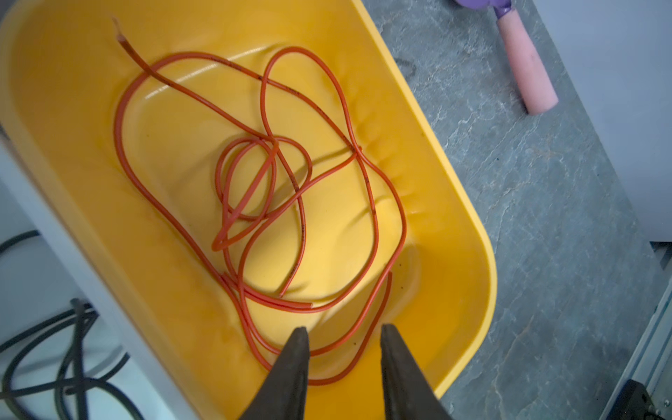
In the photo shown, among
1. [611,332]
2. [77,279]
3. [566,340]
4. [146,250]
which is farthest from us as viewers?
[611,332]

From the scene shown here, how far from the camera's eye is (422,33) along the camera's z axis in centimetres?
23.0

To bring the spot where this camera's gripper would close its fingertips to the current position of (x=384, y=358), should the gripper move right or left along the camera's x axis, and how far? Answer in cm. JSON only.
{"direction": "right", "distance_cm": 1.7}

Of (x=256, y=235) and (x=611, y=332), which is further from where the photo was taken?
(x=611, y=332)

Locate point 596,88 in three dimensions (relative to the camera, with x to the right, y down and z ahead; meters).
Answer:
(0.321, -0.139, 0.295)

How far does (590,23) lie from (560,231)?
0.23m

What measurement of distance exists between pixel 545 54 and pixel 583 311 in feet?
0.93

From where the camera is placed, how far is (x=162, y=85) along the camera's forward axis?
0.15m

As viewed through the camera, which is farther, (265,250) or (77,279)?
(265,250)

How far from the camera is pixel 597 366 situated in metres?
0.26

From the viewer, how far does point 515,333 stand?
0.23 m

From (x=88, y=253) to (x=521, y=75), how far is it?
13.89 inches

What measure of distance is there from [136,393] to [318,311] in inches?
4.43

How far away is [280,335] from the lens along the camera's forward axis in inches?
6.36

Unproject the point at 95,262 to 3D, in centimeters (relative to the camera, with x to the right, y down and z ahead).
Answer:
(-9.1, 1.9, 8.8)

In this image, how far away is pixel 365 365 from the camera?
0.16 metres

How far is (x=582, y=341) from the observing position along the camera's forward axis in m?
0.26

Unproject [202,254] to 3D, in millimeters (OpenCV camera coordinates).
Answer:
(-87, 28, 148)

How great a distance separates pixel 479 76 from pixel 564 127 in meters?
0.14

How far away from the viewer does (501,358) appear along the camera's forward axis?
8.80 inches

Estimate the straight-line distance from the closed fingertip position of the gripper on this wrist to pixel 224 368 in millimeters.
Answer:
63

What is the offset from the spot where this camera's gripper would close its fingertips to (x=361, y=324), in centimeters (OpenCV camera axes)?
(1.7, 3.3, 8.5)

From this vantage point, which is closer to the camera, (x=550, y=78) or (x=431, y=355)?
(x=431, y=355)

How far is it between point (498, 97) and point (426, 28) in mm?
103

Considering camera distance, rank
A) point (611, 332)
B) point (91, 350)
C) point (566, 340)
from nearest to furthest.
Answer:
point (91, 350)
point (566, 340)
point (611, 332)

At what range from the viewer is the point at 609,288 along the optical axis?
0.28 m

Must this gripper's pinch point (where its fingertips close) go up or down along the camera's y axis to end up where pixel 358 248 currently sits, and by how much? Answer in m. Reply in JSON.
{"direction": "up", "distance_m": 0.020}
